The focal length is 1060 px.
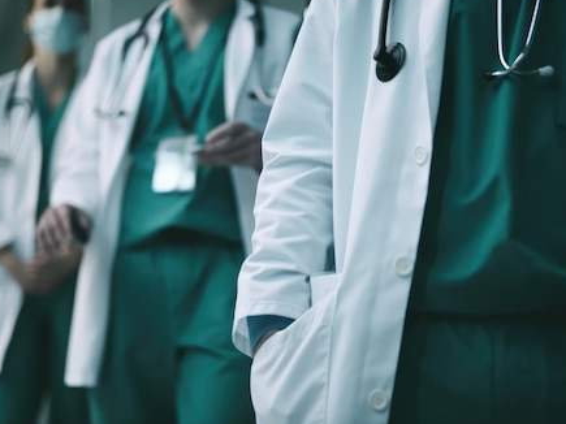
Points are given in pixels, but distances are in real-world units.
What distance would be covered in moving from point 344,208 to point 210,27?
1243 millimetres

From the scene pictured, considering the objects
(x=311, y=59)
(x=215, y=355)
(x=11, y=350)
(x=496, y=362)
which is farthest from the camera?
(x=11, y=350)

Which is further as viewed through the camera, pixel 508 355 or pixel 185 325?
pixel 185 325

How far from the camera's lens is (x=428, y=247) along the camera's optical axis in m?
1.07

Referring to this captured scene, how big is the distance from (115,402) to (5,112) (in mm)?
914

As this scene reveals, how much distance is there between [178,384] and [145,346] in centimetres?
14

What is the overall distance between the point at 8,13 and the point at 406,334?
209 centimetres

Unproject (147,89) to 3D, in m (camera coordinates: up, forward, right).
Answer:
(0.27, 2.29, -0.29)

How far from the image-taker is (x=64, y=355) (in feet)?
8.59

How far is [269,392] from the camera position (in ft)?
3.54

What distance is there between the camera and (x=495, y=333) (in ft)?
3.35

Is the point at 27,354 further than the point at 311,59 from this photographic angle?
Yes

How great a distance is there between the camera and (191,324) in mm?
2075

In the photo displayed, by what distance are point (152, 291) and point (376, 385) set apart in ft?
3.87

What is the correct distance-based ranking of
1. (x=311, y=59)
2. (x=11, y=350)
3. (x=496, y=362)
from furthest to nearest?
(x=11, y=350) → (x=311, y=59) → (x=496, y=362)

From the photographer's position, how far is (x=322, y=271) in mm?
1166

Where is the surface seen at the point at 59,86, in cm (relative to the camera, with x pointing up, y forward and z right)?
(33, 275, -58)

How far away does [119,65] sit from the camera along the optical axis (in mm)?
2451

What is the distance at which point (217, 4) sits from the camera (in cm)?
235

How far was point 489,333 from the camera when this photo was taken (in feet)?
3.35

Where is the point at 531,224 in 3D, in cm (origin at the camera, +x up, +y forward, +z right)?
(-1, 106, 25)

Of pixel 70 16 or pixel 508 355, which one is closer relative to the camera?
pixel 508 355

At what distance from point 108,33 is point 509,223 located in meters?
1.86
